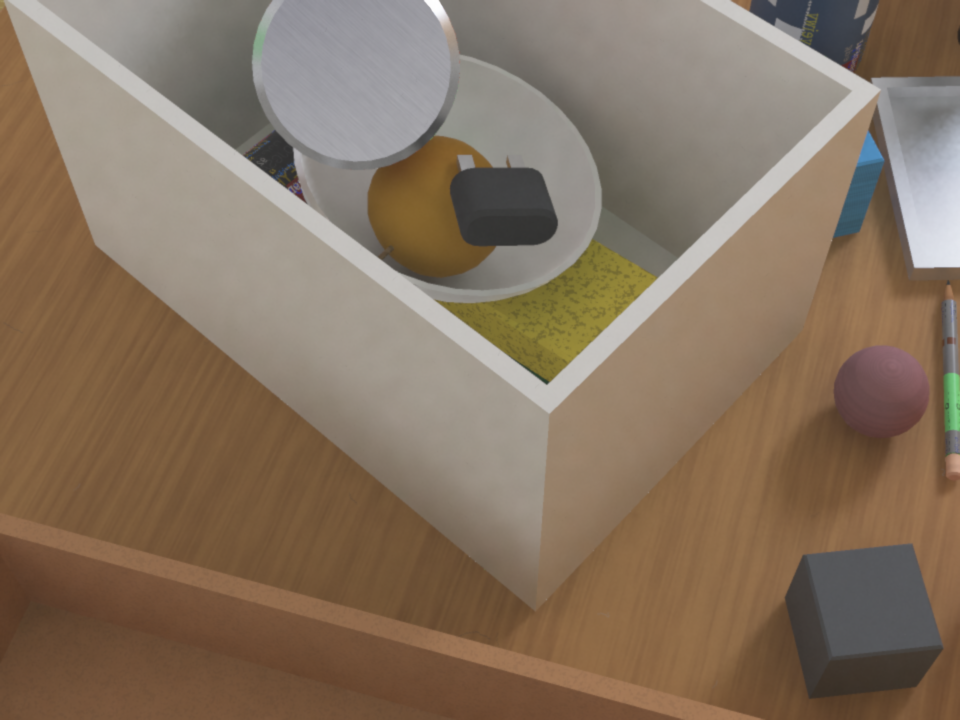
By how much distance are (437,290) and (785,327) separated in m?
0.175

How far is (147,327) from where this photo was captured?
71.7 centimetres

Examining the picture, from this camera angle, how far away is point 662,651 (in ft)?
2.049

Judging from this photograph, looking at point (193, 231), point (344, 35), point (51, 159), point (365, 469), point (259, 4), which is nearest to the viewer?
point (344, 35)

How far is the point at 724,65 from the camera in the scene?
614mm

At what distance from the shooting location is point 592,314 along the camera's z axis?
0.672 meters

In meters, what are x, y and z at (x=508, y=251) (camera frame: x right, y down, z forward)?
(0.014, -0.051, 0.687)

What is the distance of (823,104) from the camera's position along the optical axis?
0.588 m

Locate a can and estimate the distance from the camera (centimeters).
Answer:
(356, 77), 59.1 centimeters

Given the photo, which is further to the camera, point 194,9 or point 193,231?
point 194,9

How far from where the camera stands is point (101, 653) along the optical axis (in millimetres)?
622

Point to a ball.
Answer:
(881, 391)

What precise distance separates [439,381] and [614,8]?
0.675ft

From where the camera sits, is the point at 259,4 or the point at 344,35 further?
the point at 259,4

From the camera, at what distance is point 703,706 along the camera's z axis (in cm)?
53.4

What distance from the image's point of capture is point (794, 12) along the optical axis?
29.64 inches

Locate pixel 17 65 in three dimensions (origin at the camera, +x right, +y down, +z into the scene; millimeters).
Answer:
(-260, -165, 813)

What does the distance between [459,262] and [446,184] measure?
3.6cm

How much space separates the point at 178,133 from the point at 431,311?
0.132m
